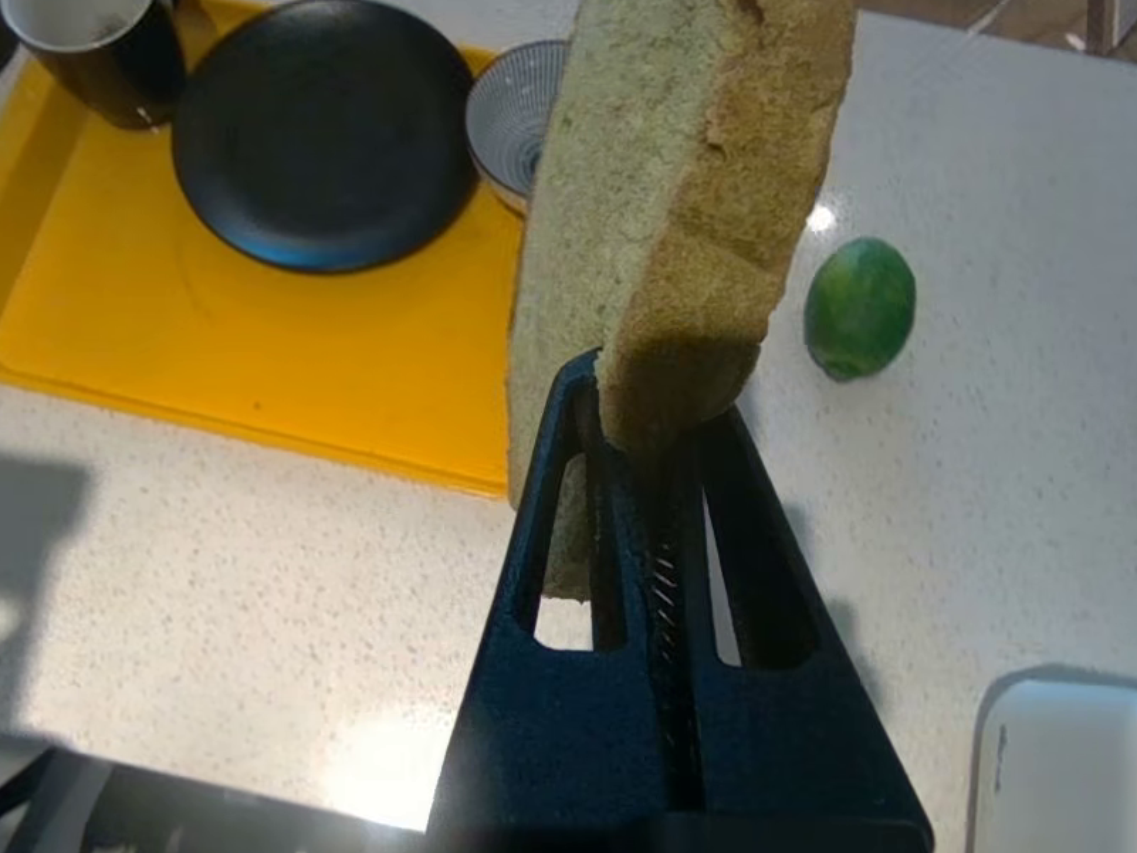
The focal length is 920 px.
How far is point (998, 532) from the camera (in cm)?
55.7
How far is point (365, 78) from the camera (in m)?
0.611
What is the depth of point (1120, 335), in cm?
59.8
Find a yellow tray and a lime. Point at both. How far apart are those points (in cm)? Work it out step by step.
Yellow tray: pixel (117, 312), depth ≈ 57.8 cm
Lime: pixel (860, 291), depth ≈ 53.3 cm
Difference across the image ≈ 45.6 cm
Depth difference = 57.8 − 53.3 = 4.5 cm
Total distance = √(difference across the image² + depth difference²) = √(45.6² + 4.5²) = 45.8 cm
